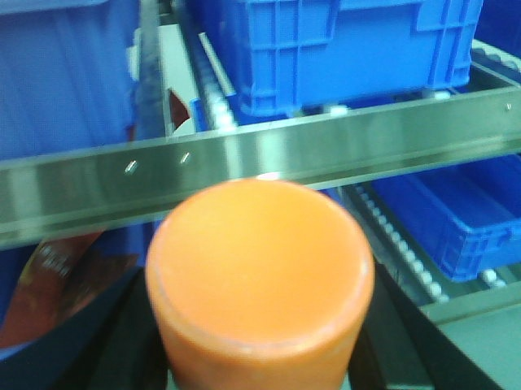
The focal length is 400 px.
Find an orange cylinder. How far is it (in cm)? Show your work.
Location: (260, 267)
Edges: (146, 284), (374, 284)
Size in pixels = 374 − 146 = 228 px
True size ≈ 4.5 cm
Distance = focal length × true size ÷ size in pixels = 400 × 4.5 ÷ 228 = 7.9 cm
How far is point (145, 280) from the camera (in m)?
0.100
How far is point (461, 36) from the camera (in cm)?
51.5
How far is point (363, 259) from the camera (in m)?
0.082
